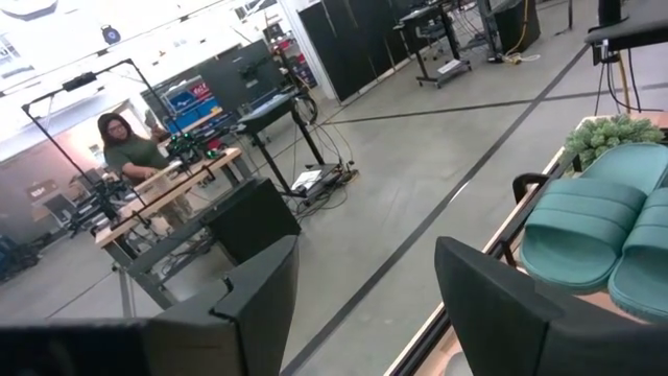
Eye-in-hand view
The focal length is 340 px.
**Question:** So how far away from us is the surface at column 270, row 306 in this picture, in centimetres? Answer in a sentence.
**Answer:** Along the camera's viewing axis, the surface at column 270, row 306 is 7.7 cm out.

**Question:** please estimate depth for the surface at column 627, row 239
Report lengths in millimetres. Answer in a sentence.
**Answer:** Measured from the camera, the surface at column 627, row 239 is 312 mm away.

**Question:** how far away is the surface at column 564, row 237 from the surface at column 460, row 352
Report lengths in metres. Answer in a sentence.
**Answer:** The surface at column 460, row 352 and the surface at column 564, row 237 sit about 0.241 m from each other.

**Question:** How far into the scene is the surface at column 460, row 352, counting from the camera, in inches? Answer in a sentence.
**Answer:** The distance between the lens and the surface at column 460, row 352 is 19.7 in.

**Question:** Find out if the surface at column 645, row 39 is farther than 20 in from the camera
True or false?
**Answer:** true

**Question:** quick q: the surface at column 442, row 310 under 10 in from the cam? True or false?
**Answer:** false

